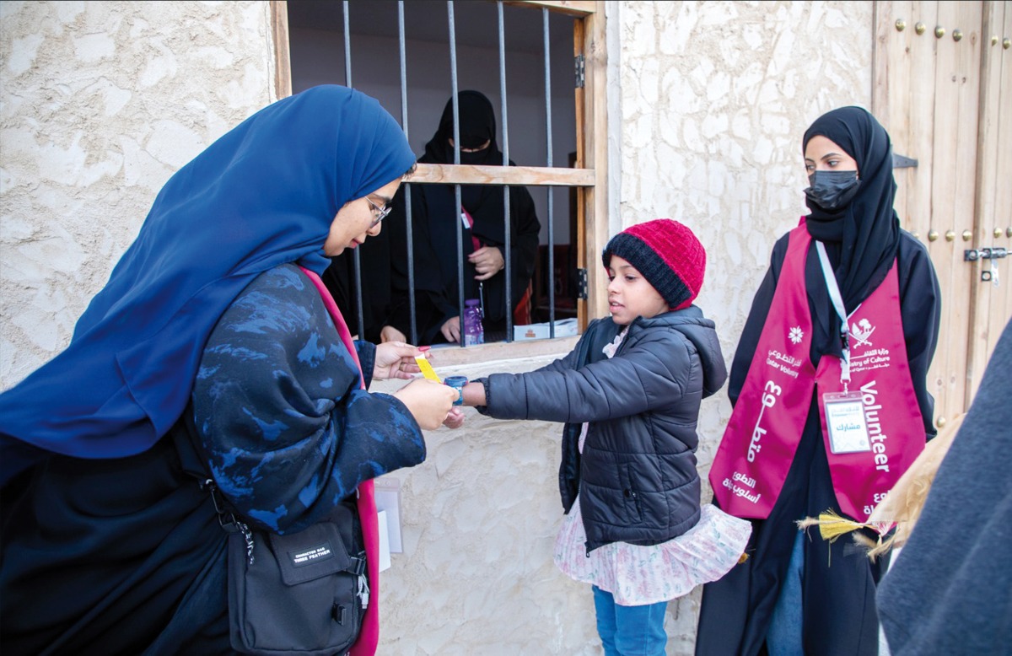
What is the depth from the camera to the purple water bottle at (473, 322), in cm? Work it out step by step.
Edge pixels: (473, 298), (473, 345)
Real span parallel to the image plane ≈ 19.2 cm
Span in pixels = 345 − 298 = 47 px
Focal length ≈ 670 px
Distance from the camera = focal length × real span ÷ span in pixels = 670 × 19.2 ÷ 47 = 273.7 cm
